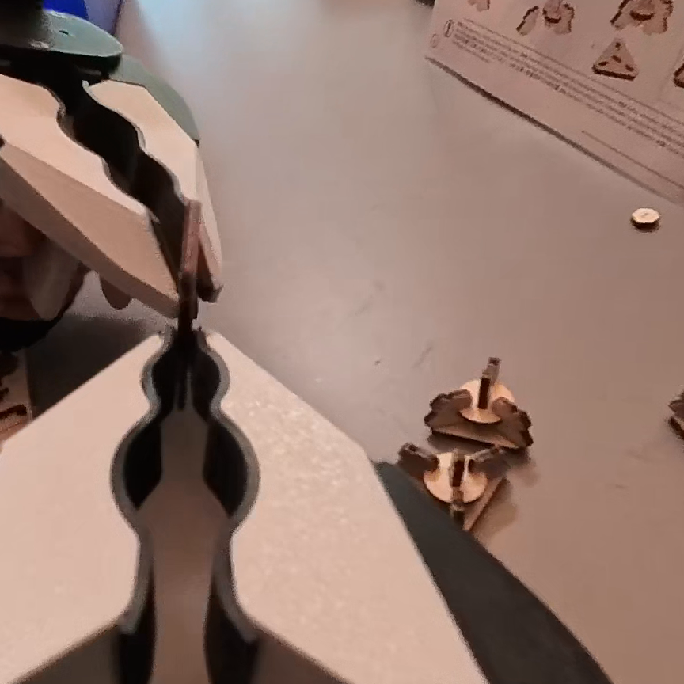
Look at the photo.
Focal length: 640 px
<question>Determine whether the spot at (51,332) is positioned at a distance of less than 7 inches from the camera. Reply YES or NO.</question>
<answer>NO</answer>
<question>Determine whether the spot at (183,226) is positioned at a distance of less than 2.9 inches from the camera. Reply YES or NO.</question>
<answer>NO</answer>
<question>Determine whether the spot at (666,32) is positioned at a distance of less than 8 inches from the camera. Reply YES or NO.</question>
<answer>NO</answer>
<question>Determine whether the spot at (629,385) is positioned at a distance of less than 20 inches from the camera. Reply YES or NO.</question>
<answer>YES</answer>
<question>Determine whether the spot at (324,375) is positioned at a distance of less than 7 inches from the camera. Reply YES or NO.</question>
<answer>NO</answer>
